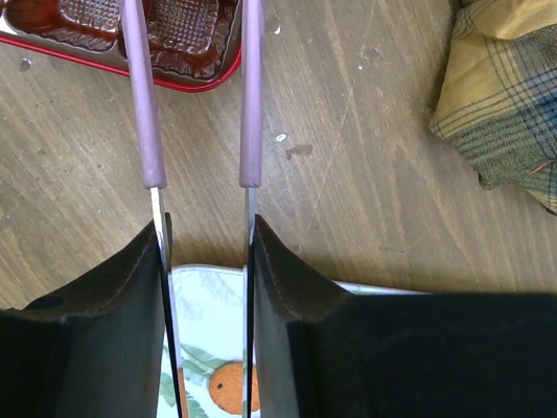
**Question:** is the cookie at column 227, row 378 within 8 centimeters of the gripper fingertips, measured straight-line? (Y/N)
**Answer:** N

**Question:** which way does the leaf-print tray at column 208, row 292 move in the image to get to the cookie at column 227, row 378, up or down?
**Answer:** down

